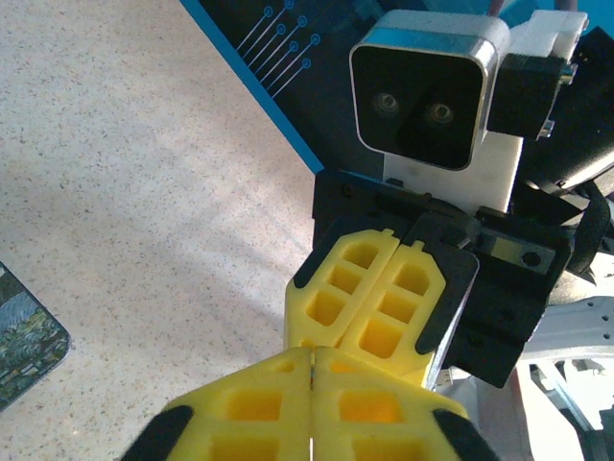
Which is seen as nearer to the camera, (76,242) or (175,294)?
(76,242)

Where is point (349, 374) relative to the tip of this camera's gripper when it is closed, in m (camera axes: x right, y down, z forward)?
(0.007, -0.005, -0.018)

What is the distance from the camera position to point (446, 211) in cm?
14.1

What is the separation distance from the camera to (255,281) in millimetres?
471

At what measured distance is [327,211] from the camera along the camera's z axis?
16.8 centimetres

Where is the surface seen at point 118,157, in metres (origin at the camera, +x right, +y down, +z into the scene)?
(-0.209, -0.081, 0.412)

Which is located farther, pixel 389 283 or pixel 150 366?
pixel 150 366

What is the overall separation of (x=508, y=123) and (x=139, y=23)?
59.1cm

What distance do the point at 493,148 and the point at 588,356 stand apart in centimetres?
35.3

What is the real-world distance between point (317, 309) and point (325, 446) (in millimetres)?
69

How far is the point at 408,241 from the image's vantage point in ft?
0.423

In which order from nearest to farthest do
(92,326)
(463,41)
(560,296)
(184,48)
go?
(463,41)
(560,296)
(92,326)
(184,48)

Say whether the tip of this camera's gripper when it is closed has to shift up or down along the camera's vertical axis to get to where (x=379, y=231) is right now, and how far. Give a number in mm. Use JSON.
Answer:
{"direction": "up", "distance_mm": 34}

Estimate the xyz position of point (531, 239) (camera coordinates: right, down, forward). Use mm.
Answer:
(83, 4, 137)

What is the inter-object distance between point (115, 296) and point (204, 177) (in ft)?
0.663

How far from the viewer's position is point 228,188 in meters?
0.514

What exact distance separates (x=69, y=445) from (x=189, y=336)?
129mm

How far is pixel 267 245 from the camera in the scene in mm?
517

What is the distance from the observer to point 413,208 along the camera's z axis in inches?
5.74

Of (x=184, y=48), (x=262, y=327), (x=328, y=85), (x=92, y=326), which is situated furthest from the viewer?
(x=328, y=85)

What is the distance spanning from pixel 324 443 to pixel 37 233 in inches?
14.03

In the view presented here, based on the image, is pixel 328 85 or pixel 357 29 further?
pixel 328 85

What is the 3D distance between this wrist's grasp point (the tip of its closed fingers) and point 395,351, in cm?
2.7

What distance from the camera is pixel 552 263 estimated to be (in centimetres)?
13.4

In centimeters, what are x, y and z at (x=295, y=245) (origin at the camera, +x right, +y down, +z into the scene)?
(-1.8, 2.3, 56.0)

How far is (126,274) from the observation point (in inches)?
14.11

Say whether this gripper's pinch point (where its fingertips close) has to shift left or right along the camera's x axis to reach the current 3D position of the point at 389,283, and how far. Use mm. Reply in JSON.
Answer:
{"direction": "right", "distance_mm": 25}
